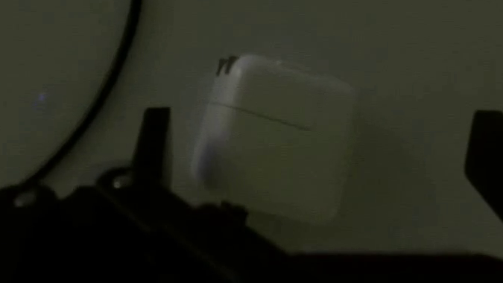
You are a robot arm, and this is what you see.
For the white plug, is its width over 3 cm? Yes
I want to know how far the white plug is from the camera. Around 16.2 cm
